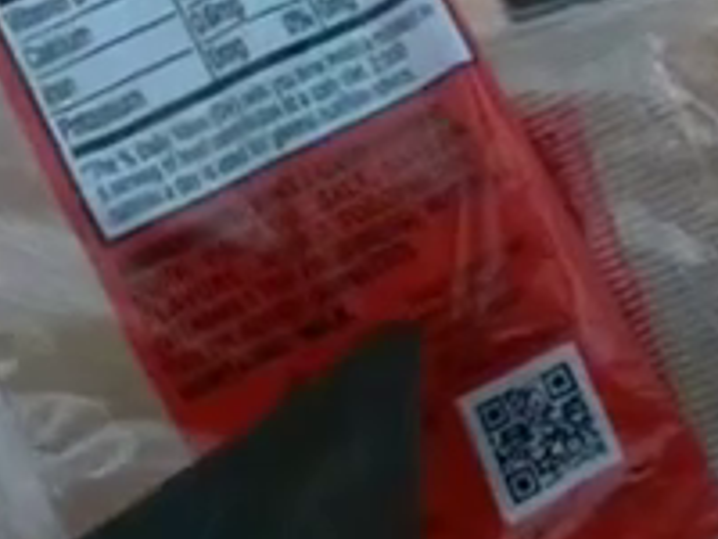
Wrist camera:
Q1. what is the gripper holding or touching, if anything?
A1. Possibly touching the red package; contact unclear

Q2. Guess how far the point at (676, 8) is from the lens. Tell me briefly.
A2. 4.2 inches or so.

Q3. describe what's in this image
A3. A blurry close-up of shiny plastic packaging with printed labels, with a dark pointed shape coming in from the bottom edge and clear plastic around it.

Q4. What distance is there between the point at (644, 55) and the point at (192, 494)? Answer in a sentence.
A4. My estimate is 2.3 inches.

Q5. Which lies at the greater depth: the point at (80, 519) or the point at (192, 494)? Tell me briefly.
A5. The point at (80, 519).

Q6. need distance the point at (604, 242) to the point at (285, 199)
Answer in a sentence.
A6. That's roughly 1.2 inches.

